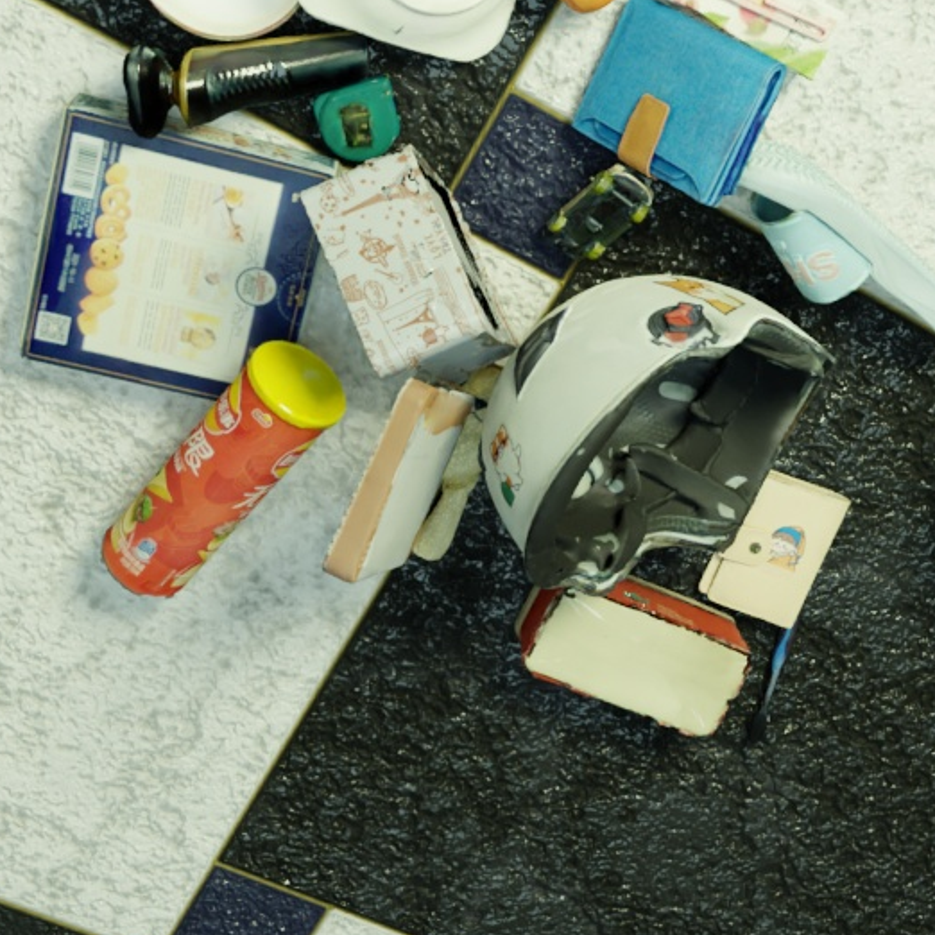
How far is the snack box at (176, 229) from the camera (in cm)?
112.1
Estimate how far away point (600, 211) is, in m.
1.121
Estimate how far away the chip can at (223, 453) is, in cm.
113.6
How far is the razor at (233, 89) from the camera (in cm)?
107.0
